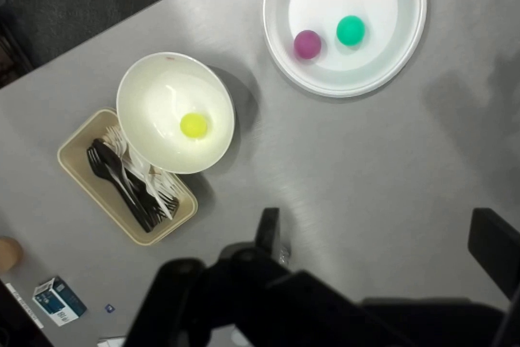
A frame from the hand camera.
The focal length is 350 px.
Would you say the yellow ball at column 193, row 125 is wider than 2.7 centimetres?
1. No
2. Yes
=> 2
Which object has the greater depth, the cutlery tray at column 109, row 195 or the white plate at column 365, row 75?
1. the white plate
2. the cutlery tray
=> 2
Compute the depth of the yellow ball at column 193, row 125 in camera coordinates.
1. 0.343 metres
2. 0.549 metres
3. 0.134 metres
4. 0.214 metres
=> 2
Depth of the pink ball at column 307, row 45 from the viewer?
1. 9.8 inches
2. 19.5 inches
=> 2
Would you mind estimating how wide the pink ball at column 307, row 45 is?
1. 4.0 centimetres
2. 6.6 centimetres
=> 1
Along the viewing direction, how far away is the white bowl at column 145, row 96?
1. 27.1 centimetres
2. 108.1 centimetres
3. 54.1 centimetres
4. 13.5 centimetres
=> 3
